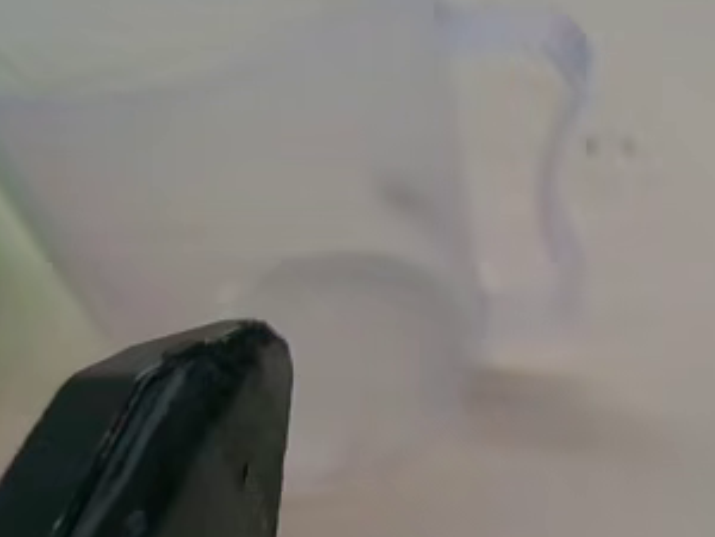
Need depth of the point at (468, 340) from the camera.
0.219 metres
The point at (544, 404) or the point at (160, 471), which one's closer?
the point at (160, 471)
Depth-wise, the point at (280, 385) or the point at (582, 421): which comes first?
the point at (280, 385)
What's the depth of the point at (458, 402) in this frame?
0.208 metres
